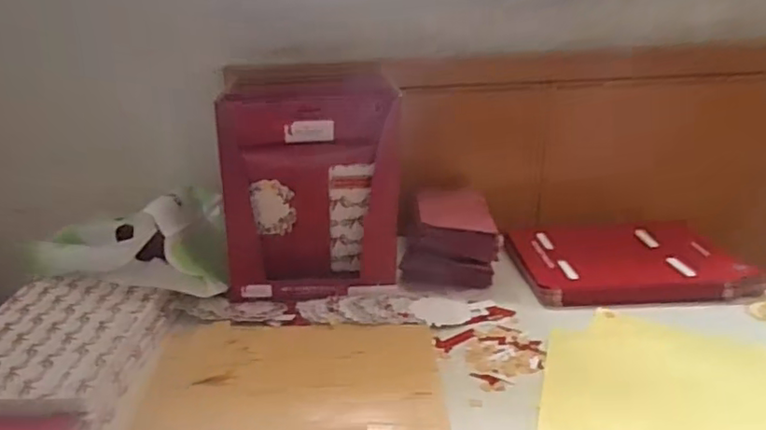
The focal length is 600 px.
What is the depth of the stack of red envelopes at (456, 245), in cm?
80.0
